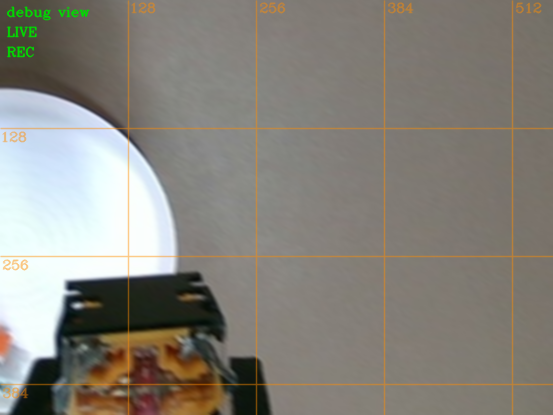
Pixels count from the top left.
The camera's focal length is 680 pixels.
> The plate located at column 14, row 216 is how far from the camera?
14.5 in
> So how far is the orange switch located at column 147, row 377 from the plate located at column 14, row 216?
10.4 in
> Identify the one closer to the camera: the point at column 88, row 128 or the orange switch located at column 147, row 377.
the orange switch located at column 147, row 377
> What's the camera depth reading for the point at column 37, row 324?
15.2 in
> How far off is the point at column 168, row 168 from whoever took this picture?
15.2 in
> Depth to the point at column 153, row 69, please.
14.5 in
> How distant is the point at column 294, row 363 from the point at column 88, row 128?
7.6 in
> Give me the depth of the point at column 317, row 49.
15.3 in
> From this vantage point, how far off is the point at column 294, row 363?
17.1 in
